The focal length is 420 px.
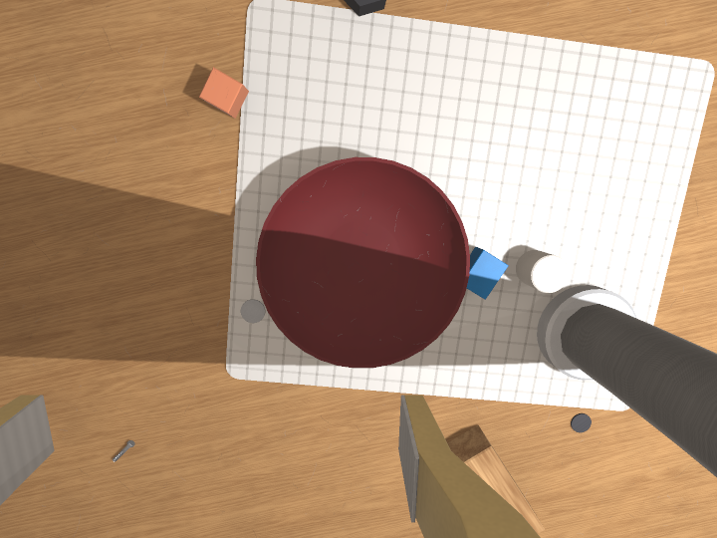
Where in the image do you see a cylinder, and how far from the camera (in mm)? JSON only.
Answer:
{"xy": [542, 271], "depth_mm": 365}

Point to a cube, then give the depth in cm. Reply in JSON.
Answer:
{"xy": [224, 93], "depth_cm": 33.5}

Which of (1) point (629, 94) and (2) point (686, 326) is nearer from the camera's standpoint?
(1) point (629, 94)

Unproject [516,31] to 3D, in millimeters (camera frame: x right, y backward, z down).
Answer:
(136, -363, -205)

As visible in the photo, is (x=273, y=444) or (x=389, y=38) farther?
(x=273, y=444)

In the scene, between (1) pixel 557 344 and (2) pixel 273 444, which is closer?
(1) pixel 557 344

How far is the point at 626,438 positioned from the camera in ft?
1.444

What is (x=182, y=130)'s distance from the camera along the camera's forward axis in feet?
1.197

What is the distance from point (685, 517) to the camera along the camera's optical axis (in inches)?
18.16

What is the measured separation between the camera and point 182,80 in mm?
358

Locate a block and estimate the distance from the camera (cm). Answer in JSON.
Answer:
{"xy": [484, 272], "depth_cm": 37.4}

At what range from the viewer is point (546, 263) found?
14.33 inches

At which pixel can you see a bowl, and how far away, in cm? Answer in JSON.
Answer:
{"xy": [362, 262], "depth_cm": 38.7}

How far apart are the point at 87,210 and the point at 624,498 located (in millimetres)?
612

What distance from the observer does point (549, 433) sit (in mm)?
435

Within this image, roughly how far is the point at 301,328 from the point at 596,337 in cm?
24.6

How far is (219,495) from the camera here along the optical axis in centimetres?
43.0

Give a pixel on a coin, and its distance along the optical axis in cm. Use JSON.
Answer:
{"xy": [253, 311], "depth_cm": 39.3}

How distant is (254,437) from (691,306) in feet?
1.487

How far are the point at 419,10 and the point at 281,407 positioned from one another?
383 mm

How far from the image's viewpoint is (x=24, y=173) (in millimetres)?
365

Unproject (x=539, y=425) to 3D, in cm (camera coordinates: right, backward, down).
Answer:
(18.6, -43.3, 16.1)

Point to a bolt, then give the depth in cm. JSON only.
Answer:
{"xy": [123, 450], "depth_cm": 41.1}
